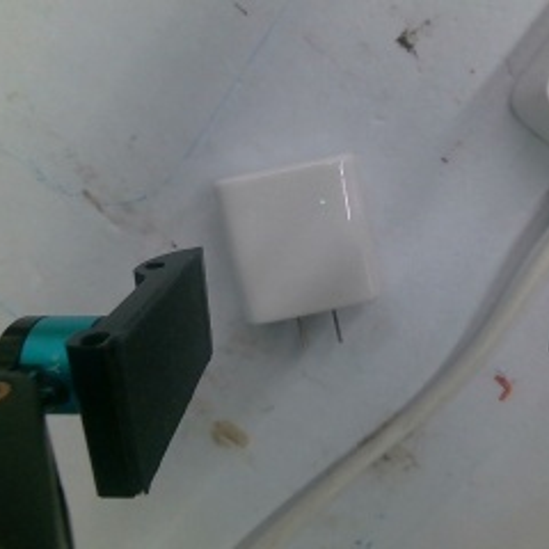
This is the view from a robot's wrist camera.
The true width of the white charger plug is 5 cm.
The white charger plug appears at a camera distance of 17 cm.
